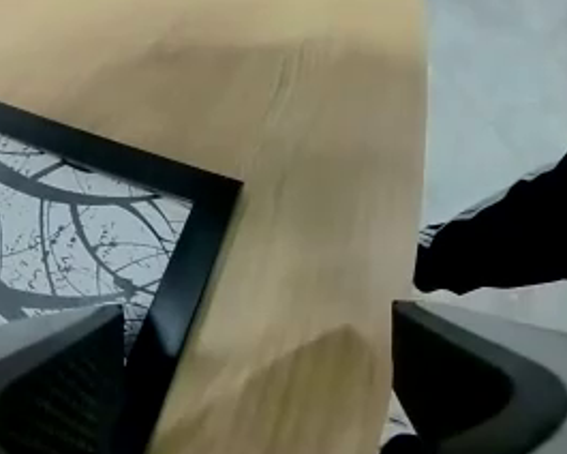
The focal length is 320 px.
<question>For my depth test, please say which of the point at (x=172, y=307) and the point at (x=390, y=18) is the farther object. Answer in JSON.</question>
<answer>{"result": "point at (x=390, y=18)"}</answer>
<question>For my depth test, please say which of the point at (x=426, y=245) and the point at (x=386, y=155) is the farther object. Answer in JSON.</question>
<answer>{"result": "point at (x=426, y=245)"}</answer>
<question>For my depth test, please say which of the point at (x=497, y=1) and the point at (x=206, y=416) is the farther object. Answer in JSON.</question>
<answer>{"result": "point at (x=497, y=1)"}</answer>
